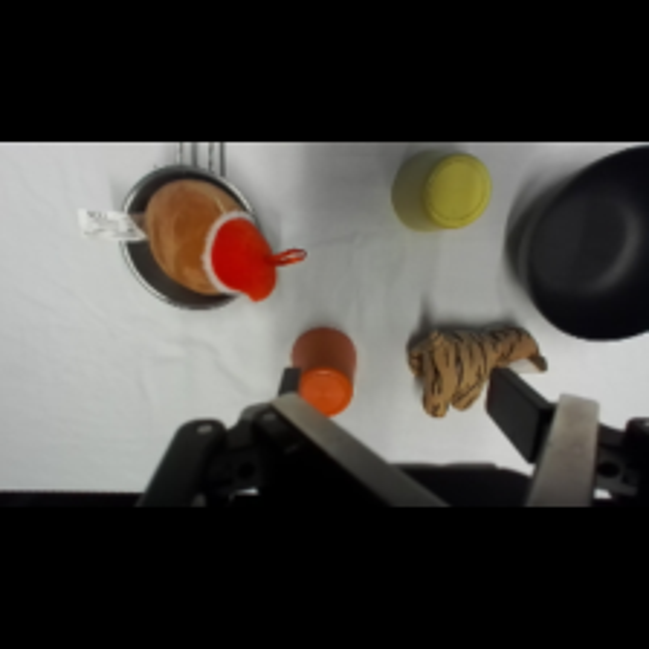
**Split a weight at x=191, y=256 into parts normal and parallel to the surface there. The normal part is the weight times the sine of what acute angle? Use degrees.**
70 degrees

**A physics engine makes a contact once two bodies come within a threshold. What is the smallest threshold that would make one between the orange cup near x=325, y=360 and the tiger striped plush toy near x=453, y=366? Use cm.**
6.0 centimeters

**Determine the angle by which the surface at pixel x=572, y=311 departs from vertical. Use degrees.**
34 degrees

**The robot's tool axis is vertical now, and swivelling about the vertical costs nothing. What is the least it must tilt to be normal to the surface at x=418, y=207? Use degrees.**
84 degrees

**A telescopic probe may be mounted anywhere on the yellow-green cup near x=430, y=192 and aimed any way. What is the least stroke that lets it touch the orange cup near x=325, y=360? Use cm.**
13.3 centimeters

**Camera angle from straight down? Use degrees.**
19 degrees

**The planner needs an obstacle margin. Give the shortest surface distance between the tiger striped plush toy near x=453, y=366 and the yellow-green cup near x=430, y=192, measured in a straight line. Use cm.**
9.9 centimeters

